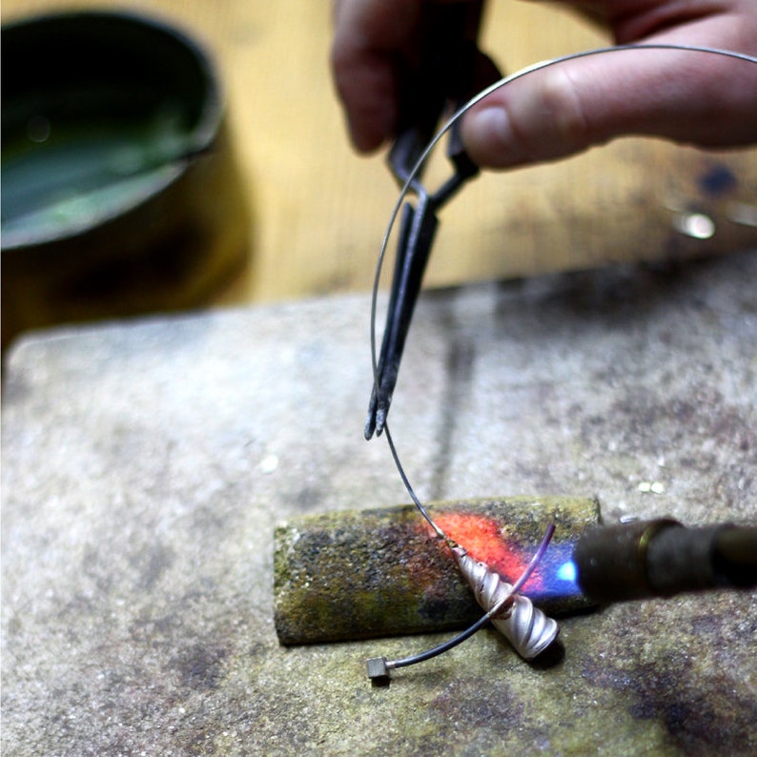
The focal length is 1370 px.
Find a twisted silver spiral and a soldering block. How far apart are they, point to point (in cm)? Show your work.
Twisted silver spiral: pixel (515, 615), depth ~ 40.4 cm
Soldering block: pixel (417, 564), depth ~ 42.0 cm
Gap across the image ~ 3.1 cm
Depth gap = 42.0 - 40.4 = 1.6 cm
Total distance = sqrt(gap across the image**2 + depth gap**2) = sqrt(3.1**2 + 1.6**2) = 3.5 cm
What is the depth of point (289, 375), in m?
0.51
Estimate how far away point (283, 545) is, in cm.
42.9
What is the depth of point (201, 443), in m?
0.49
